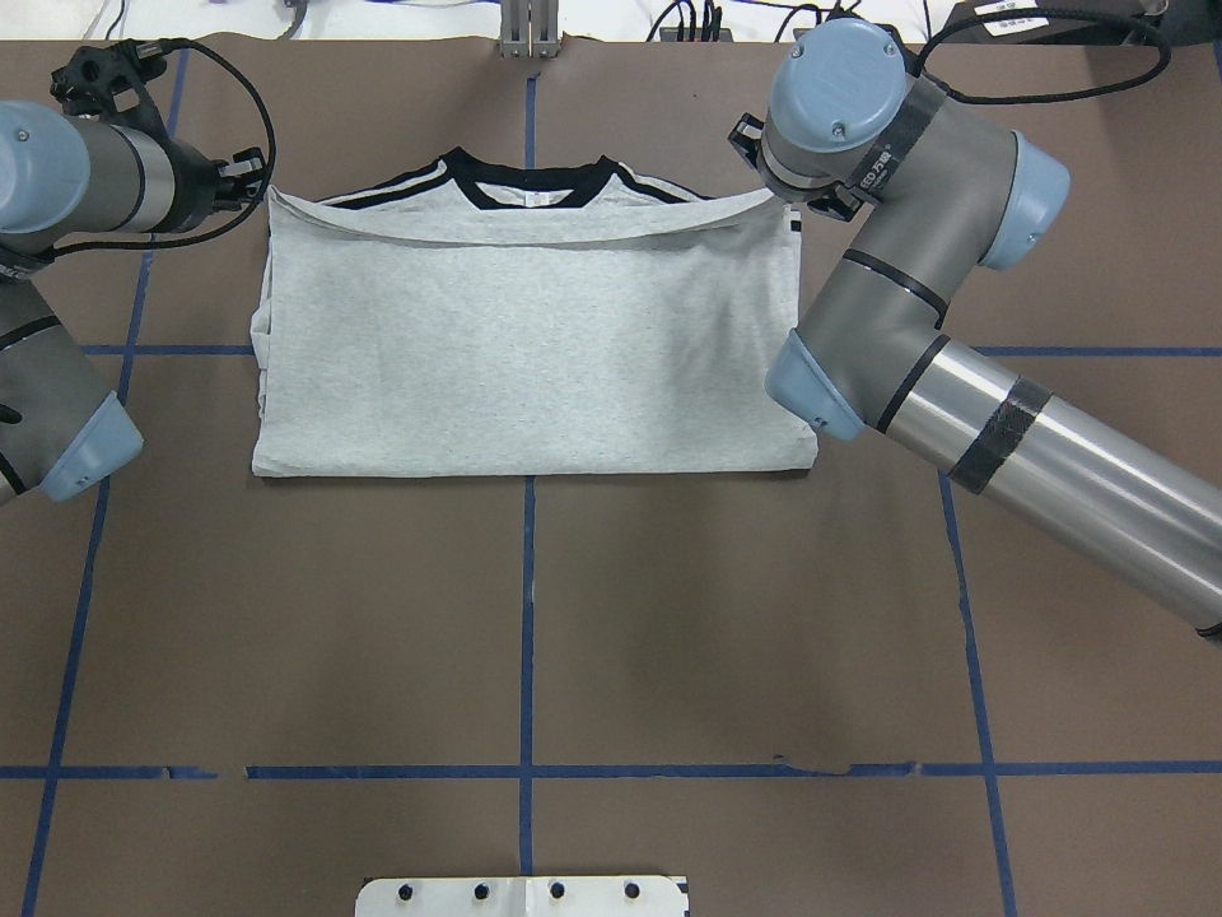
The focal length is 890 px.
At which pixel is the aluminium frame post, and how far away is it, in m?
(528, 28), 0.991 m
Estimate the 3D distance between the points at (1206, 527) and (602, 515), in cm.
46.7
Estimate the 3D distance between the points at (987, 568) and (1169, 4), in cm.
85.3
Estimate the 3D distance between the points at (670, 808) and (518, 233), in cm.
57.6
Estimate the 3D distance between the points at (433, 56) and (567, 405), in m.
0.469
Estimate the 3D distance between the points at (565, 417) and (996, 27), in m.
0.754
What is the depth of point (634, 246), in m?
0.935
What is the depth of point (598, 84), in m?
1.024
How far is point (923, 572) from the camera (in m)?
0.822
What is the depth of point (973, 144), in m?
0.545
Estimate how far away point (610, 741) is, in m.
0.765
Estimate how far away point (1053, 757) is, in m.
0.765
